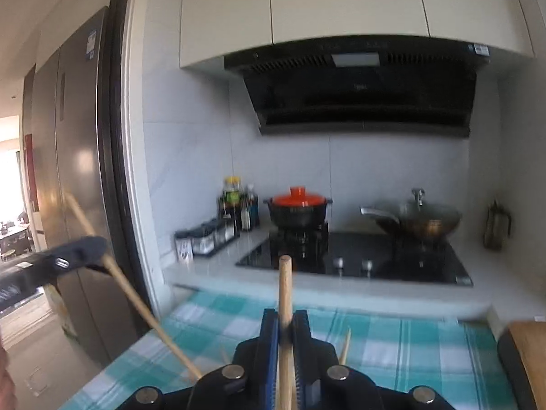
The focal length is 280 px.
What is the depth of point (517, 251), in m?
0.750
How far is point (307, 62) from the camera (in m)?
0.812
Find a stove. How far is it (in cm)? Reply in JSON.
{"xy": [319, 251], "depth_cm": 98.7}
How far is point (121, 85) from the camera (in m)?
0.655
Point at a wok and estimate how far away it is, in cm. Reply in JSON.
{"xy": [420, 220], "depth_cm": 75.6}
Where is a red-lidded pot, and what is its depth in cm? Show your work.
Pixel: (299, 210)
Edge pixels: (268, 207), (326, 207)
Apparent span = 326 - 268 = 58 px
Physical span: about 20.3 cm
Distance from the camera = focal length * physical span / apparent span = 280 * 20.3 / 58 = 98.0 cm
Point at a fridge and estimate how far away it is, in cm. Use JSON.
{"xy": [67, 161], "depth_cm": 88.5}
